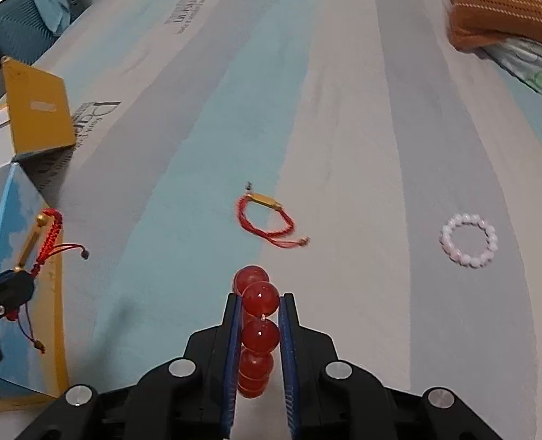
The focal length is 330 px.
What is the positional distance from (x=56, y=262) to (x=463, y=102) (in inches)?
26.35

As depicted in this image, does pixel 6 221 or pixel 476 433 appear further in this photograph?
pixel 6 221

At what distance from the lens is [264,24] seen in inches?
27.86

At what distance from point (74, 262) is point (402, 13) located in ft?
3.01

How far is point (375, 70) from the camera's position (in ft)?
1.84

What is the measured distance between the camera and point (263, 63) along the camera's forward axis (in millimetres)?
589

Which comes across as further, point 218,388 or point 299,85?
point 299,85

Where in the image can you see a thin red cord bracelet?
[269,220]

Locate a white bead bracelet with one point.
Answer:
(470, 242)

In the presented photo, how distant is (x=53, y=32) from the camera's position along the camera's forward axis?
0.86 m

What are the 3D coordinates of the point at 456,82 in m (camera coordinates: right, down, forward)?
(0.367, -0.272, 0.544)

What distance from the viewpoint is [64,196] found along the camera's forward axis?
404 millimetres

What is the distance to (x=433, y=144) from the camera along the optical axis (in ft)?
1.40

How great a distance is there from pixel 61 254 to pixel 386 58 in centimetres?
65.9

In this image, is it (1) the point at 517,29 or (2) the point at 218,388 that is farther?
(1) the point at 517,29

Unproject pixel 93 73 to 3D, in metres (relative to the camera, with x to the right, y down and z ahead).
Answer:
(-0.415, -0.346, 0.649)

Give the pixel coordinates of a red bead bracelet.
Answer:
(258, 331)

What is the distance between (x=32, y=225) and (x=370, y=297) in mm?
353

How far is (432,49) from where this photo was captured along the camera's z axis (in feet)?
2.05

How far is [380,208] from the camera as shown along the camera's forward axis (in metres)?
0.36
